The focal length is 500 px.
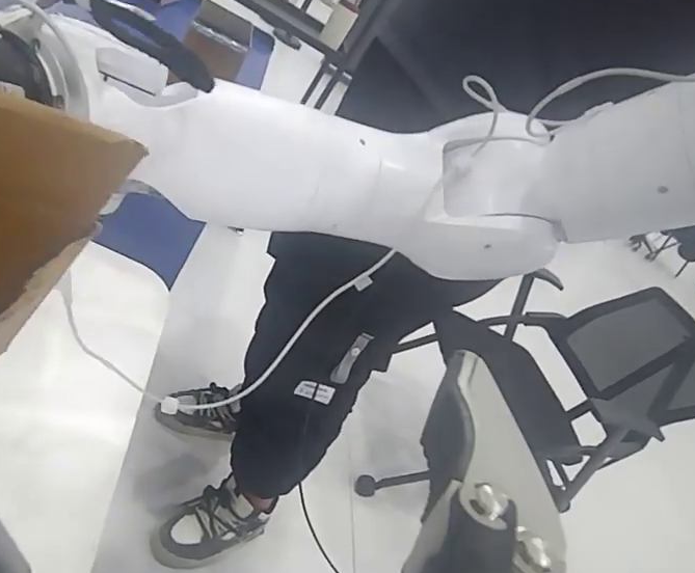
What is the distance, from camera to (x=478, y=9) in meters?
0.584

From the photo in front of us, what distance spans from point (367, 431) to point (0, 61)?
64.90 inches

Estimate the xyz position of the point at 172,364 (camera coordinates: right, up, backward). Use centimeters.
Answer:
(-50.3, -22.8, -139.5)

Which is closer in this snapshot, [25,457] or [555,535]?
[555,535]

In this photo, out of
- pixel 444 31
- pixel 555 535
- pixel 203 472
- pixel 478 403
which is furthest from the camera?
pixel 203 472

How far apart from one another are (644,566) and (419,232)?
8.152 ft

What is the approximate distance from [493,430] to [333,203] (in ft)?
0.841

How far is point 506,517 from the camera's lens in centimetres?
8.9

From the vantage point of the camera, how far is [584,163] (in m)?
0.366

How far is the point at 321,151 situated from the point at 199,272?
5.020 feet

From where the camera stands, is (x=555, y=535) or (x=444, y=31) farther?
(x=444, y=31)

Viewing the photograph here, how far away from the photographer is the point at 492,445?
4.26 inches

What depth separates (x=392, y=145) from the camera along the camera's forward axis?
0.369 m

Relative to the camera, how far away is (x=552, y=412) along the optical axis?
1621mm

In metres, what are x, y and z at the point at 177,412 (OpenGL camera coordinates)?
(-0.423, -0.320, -1.199)

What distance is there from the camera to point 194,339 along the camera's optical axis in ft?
4.967

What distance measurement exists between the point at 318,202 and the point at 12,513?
1.010 ft

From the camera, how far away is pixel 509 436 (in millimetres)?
112

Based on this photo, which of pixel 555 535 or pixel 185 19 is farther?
pixel 185 19

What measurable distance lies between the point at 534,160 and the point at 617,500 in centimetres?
257.3

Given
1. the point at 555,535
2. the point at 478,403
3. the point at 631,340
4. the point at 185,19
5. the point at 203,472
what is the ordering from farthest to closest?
the point at 631,340, the point at 203,472, the point at 185,19, the point at 478,403, the point at 555,535

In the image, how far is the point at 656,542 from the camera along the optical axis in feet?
7.919

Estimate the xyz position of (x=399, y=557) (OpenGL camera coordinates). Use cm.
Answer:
(15.3, -75.7, -140.0)
